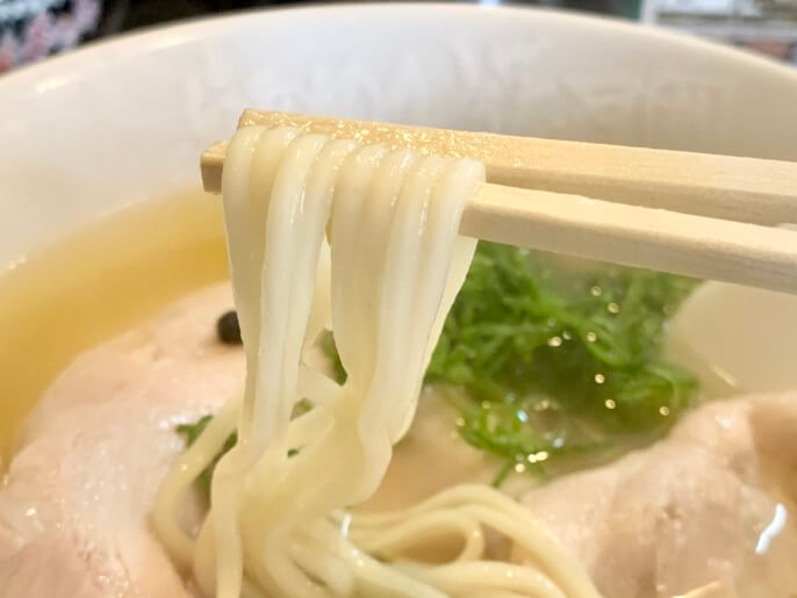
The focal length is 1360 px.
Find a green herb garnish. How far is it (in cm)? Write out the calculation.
Pixel: (551, 360)
Opposite edges: (178, 430), (662, 339)
Apparent size = sqrt((662 - 178)^2 + (430 - 339)^2) = 492 px
Actual size ≈ 8.5 cm
Distance from the camera = focal length * actual size / apparent size = 1360 * 8.5 / 492 = 23.5 cm
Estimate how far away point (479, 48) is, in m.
0.279
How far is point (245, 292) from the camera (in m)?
0.177
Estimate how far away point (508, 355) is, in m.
0.235
